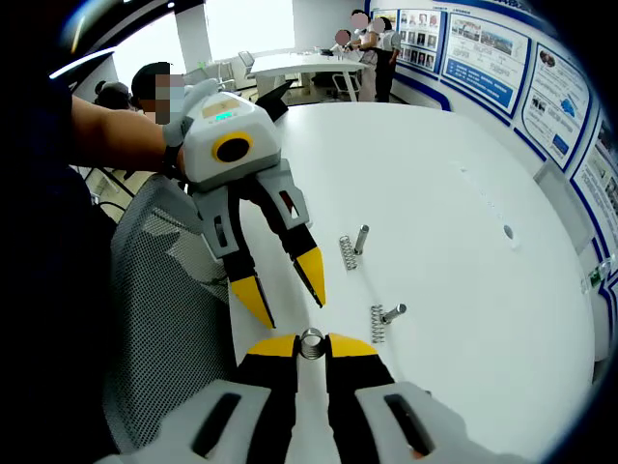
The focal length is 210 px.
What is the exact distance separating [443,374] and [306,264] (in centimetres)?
24.9

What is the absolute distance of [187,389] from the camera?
0.160m

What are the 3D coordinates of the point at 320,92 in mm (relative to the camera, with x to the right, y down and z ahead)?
(93, -1838, 2074)

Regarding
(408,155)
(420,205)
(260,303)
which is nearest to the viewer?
(260,303)

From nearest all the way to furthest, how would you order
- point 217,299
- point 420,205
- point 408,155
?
point 217,299 → point 420,205 → point 408,155

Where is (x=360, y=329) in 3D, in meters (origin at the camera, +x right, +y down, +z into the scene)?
(0.061, 0.115, 0.238)

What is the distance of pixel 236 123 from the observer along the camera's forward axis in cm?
10.3

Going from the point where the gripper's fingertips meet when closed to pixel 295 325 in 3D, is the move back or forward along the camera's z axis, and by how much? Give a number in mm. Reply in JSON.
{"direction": "forward", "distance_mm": 119}

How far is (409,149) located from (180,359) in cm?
63.9

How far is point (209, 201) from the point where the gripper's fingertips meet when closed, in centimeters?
13.1

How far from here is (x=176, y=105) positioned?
9.5 cm

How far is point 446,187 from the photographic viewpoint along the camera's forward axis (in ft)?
1.260

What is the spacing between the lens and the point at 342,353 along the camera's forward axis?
0.083 m

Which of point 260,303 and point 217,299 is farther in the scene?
point 217,299

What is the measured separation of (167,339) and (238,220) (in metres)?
0.173

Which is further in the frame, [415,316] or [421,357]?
[415,316]

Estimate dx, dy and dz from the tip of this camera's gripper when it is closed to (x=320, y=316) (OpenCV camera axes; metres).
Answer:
(0.006, 0.039, 0.125)

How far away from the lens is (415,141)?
1.610ft

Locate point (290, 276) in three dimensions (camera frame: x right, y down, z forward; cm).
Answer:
(-3.2, 5.3, 28.3)

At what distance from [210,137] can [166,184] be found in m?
0.202

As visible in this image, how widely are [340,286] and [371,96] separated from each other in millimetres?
2662

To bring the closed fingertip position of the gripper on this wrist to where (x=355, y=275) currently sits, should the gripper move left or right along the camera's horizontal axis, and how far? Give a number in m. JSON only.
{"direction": "right", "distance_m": 0.057}

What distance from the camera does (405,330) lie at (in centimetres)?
23.3

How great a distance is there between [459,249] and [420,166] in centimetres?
23.2

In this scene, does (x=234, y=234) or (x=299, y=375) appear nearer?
(x=234, y=234)

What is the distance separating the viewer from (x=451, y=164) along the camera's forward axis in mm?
436

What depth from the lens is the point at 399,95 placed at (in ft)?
8.221
